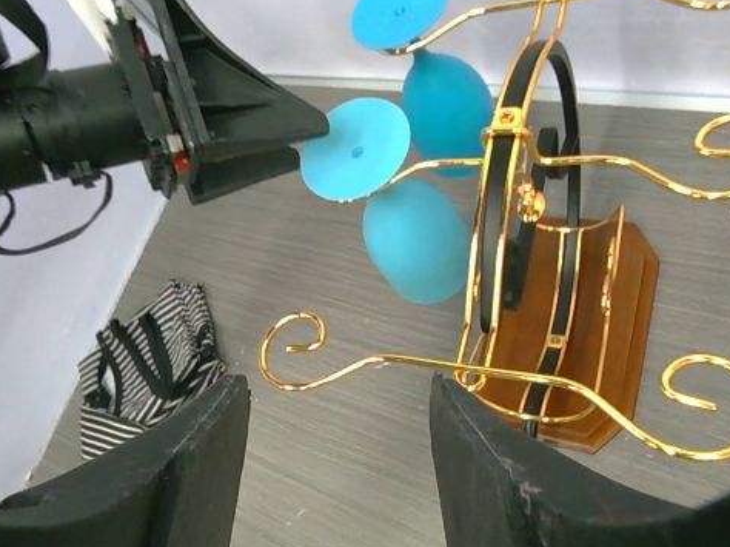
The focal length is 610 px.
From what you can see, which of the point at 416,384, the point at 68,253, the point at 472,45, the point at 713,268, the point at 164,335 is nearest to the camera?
the point at 713,268

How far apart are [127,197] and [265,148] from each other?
61.4 cm

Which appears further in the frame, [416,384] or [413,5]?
[416,384]

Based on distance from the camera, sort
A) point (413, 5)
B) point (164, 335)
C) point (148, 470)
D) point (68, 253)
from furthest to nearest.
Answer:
point (68, 253)
point (164, 335)
point (413, 5)
point (148, 470)

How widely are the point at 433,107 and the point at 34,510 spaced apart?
1.570 feet

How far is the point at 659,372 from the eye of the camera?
0.514 meters

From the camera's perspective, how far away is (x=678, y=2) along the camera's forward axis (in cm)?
35.7

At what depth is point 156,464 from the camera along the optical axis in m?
0.086

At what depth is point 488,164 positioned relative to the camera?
1.064 ft

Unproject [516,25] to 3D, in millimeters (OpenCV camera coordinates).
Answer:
(152, -249, 630)

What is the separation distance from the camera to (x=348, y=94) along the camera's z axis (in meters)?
0.804

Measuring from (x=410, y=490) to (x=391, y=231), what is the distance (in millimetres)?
266

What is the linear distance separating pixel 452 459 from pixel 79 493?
67 mm

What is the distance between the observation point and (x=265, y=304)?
2.374 feet

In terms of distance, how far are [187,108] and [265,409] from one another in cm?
42.2

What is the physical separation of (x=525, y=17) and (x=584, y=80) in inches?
3.94

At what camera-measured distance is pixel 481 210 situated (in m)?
0.319

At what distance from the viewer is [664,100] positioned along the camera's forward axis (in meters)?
0.618

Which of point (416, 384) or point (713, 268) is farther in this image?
point (416, 384)

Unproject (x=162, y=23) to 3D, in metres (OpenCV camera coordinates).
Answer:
(-0.105, -0.128, 0.316)

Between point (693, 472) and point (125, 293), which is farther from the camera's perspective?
point (125, 293)

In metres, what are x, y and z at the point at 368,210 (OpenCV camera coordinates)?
(0.002, -0.045, 0.447)

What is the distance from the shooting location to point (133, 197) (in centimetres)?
88.8
